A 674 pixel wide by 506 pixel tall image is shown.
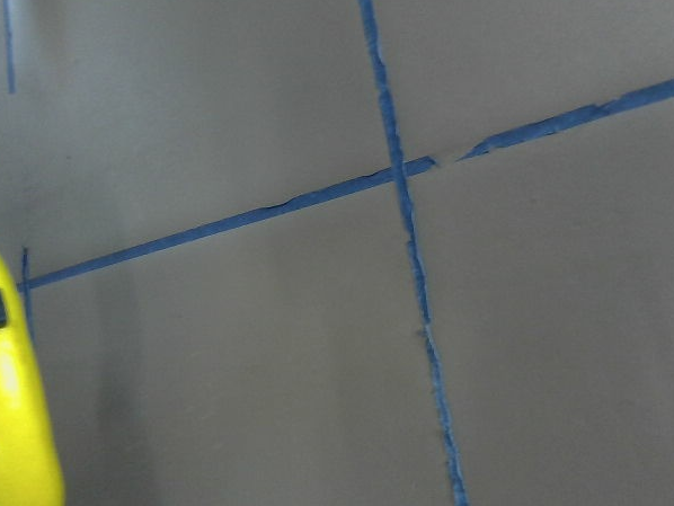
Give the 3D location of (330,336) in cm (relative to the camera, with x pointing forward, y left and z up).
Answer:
(37.3, 0.4, -6.0)

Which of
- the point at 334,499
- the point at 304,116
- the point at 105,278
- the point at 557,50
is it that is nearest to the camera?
the point at 557,50

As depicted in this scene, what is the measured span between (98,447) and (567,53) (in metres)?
0.486

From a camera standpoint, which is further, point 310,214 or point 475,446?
point 310,214

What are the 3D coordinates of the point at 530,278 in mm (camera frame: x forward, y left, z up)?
(315, -118, -16)

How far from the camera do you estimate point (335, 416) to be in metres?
0.368

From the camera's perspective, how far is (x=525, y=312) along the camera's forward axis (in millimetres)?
315

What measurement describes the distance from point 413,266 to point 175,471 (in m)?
0.262

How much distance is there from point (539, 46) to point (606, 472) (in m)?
0.256

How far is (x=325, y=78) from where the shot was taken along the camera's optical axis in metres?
0.388

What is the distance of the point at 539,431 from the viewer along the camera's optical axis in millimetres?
308

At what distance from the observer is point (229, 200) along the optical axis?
1.380ft

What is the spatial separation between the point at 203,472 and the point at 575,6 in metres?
0.423

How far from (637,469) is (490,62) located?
0.842 ft

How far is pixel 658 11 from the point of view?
293 millimetres

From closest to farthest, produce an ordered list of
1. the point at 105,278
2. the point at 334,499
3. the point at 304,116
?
the point at 334,499, the point at 304,116, the point at 105,278

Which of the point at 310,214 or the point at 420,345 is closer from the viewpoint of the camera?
the point at 420,345

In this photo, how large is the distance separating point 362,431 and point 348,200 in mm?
161

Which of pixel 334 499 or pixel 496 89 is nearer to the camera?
pixel 496 89

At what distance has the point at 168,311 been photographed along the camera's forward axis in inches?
17.42

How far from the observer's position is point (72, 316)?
49.5 cm

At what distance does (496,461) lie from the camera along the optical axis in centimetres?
31.8

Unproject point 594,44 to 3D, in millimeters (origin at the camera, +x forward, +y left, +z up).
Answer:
(307, -153, 124)
